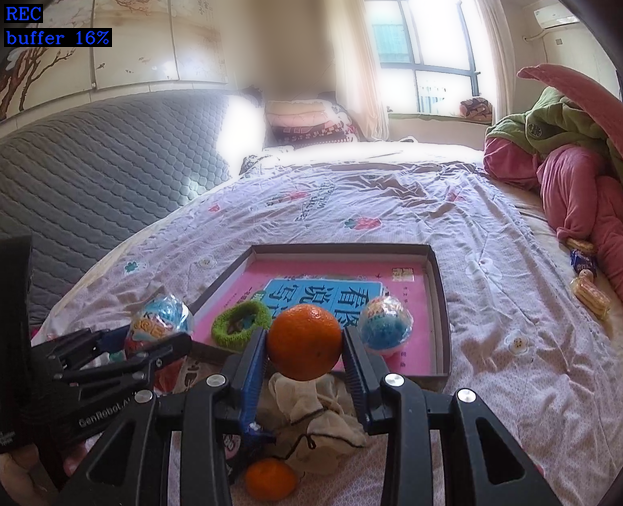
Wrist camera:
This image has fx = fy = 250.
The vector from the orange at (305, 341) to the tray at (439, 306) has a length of 8.1 inches.
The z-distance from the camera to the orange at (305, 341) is 4.0 inches.
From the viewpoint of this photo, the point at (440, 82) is 97.0 inches away.
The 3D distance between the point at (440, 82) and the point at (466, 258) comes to 139.2 inches.
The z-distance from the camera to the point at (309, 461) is 5.0 inches.
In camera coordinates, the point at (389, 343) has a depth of 7.6 inches.
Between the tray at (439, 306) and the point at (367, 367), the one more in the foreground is the point at (367, 367).
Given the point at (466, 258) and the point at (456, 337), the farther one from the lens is the point at (466, 258).
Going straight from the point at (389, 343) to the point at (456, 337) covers 3.7 inches.
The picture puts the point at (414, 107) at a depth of 108.5 inches.
